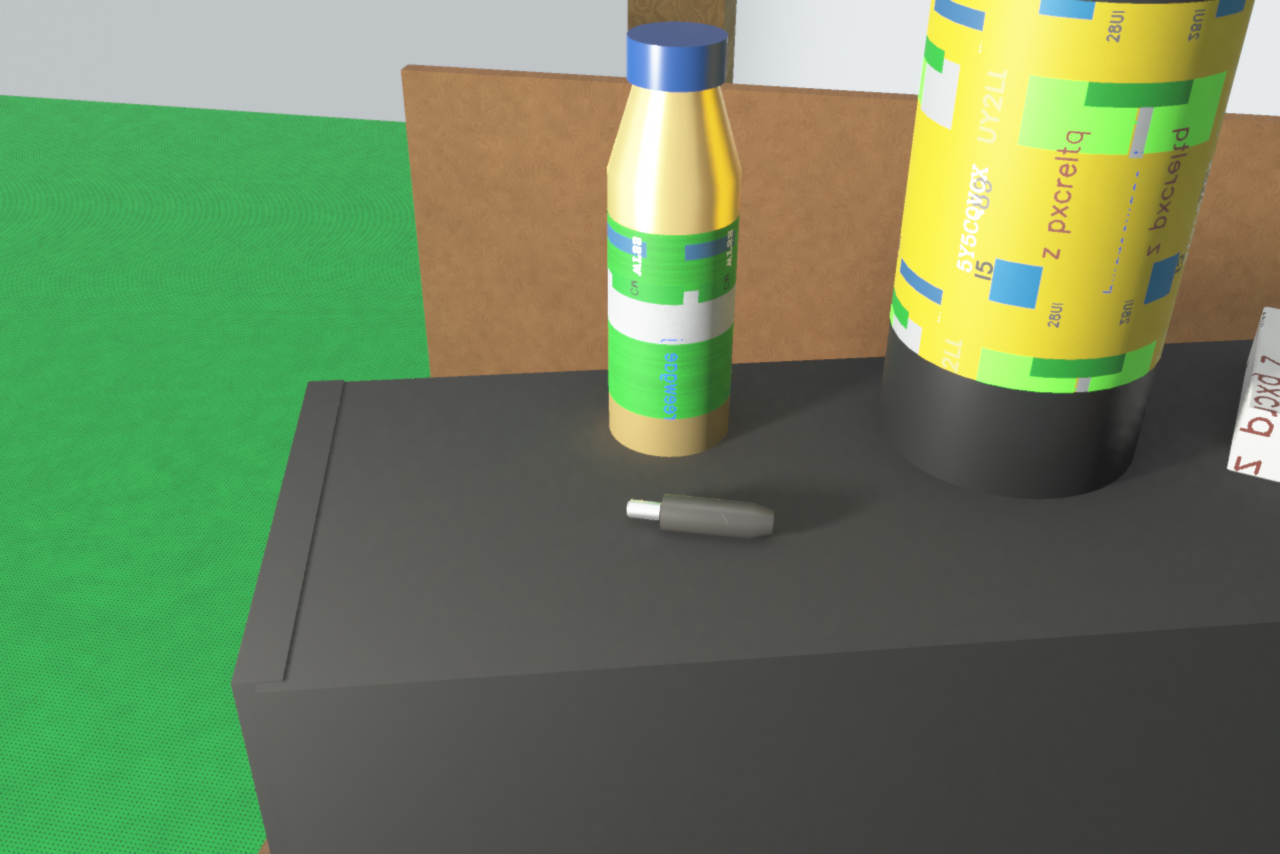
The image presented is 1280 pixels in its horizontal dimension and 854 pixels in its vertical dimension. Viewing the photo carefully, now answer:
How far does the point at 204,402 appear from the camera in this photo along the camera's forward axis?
306.7 centimetres

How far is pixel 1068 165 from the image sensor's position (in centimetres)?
33.4

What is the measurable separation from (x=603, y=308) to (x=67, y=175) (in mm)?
3902

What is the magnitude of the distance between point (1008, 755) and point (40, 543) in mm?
2609

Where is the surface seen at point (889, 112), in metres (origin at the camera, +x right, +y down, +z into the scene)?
(0.222, -0.280, 1.077)

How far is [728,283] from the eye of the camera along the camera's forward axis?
15.26 inches

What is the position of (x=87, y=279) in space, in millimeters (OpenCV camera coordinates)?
(-1684, -450, 3684)

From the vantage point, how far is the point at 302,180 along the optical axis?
173.81 inches

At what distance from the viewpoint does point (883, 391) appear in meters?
0.422

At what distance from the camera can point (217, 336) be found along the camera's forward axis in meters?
3.372

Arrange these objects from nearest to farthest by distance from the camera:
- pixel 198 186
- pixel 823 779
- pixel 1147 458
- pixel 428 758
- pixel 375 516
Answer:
1. pixel 428 758
2. pixel 823 779
3. pixel 375 516
4. pixel 1147 458
5. pixel 198 186

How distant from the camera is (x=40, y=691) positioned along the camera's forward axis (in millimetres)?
2194

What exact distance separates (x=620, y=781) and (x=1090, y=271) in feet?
0.655

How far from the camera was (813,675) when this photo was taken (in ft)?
1.091

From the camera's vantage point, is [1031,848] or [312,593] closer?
[312,593]

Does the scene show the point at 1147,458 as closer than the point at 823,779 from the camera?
No

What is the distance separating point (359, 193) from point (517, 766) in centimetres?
418.8
